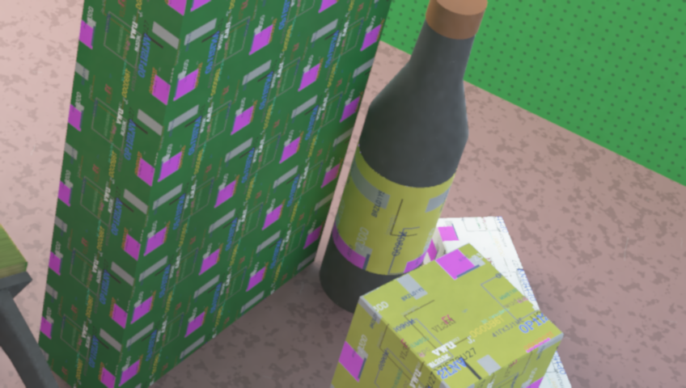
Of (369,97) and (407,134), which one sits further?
(369,97)

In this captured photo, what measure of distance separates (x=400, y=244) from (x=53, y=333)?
8.24 inches

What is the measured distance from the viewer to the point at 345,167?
1.123m

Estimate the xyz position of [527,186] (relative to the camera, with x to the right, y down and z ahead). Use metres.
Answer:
(0.127, -0.005, 1.149)

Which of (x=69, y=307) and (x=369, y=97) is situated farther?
(x=369, y=97)

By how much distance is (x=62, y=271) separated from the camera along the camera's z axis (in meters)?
0.895

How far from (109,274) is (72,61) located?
1.016 feet

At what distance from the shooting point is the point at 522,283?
1031mm

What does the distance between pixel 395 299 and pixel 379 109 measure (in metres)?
0.193

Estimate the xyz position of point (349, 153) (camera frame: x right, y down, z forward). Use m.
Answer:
(0.004, -0.027, 1.134)

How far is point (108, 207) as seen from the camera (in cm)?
83.9

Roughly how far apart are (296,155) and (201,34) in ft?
0.604

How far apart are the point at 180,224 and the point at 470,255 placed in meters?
0.156

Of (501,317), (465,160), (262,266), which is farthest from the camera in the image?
(465,160)

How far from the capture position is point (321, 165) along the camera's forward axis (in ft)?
3.179

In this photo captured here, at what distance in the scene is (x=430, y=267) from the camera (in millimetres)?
795

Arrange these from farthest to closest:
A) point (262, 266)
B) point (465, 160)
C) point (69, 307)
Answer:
point (465, 160) → point (262, 266) → point (69, 307)

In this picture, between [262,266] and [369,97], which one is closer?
[262,266]

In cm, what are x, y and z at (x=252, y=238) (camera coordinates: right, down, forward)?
(-5.1, 2.5, 95.0)

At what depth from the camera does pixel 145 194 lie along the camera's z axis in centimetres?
81.5

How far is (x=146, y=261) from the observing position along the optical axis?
85.5cm

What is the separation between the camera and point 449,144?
94.0cm

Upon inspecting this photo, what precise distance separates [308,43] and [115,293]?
6.50 inches
